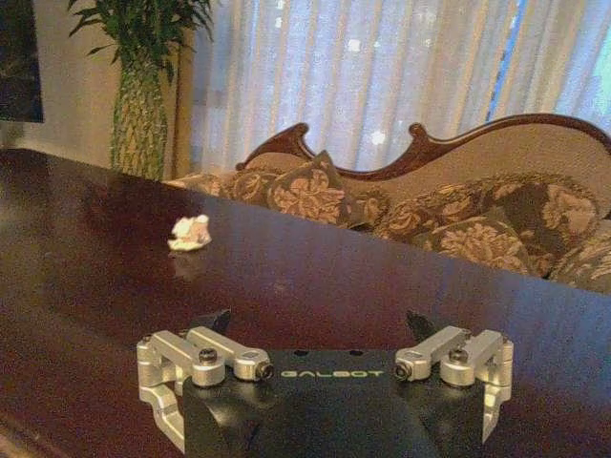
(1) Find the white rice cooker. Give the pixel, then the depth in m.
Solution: There isn't a white rice cooker in this view.
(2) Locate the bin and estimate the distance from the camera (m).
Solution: I'd need a view that shows the bin, and this one doesn't.
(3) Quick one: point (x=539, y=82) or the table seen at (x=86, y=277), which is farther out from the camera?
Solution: point (x=539, y=82)
